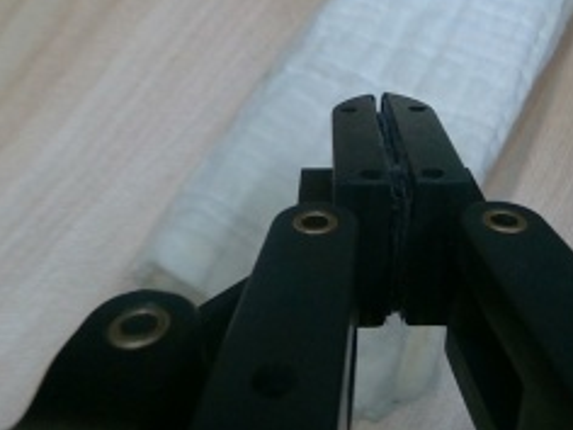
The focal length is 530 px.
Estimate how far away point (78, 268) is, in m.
0.142
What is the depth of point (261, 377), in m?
0.052
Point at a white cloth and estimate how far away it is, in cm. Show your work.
Pixel: (438, 25)
Edge pixels: (322, 9), (498, 146)
Size in pixels = √((498 − 322)² + (146 − 9)²) = 223 px
Real size ≈ 7.6 cm
Distance from the camera = focal length × real size ÷ size in pixels = 530 × 7.6 ÷ 223 = 18.1 cm
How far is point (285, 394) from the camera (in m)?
0.049
